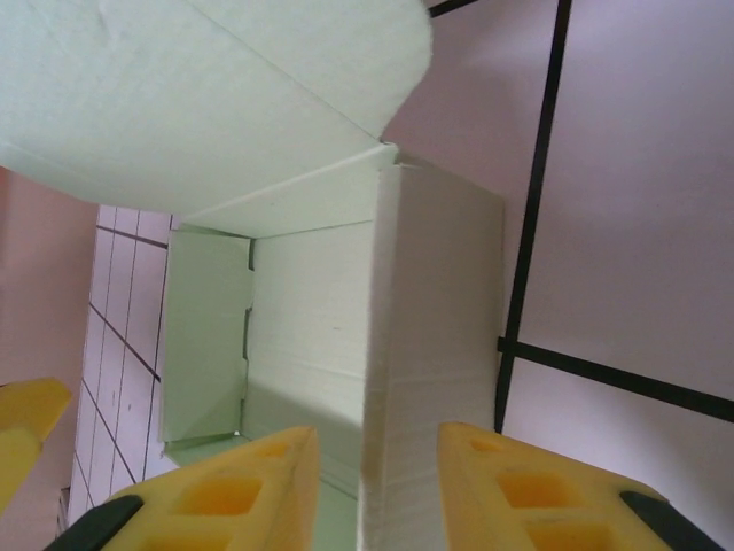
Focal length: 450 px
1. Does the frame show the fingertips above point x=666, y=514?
yes
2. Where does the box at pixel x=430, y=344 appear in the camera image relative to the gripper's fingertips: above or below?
above
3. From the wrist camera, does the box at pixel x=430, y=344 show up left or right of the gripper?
right
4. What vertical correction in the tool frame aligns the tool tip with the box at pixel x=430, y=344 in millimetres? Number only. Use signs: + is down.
-11
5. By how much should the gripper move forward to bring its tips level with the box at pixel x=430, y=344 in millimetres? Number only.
20
